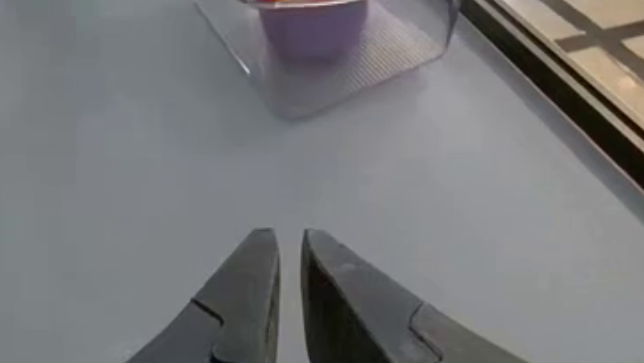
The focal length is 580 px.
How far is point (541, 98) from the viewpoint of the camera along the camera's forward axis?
44.5 centimetres

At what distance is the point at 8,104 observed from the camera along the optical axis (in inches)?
16.93

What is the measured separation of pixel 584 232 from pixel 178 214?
24.0 cm

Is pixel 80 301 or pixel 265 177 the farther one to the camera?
pixel 265 177

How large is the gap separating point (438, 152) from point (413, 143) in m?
0.018

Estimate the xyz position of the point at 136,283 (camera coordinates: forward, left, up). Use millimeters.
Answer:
(319, 105, -58)

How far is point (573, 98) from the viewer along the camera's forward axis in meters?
0.428

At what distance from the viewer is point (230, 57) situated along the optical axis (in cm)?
47.7

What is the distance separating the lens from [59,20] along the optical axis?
0.521 m

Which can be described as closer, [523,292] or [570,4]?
[523,292]

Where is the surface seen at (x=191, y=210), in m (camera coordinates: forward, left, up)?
(0.358, 0.083, -0.018)

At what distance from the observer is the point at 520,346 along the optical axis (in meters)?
0.305

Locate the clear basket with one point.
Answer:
[397, 15]

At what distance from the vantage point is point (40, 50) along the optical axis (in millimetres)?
484

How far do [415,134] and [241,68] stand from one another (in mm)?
152

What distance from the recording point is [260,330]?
0.225ft

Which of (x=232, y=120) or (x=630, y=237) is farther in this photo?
(x=232, y=120)

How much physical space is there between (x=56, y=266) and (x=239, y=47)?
24.0 cm
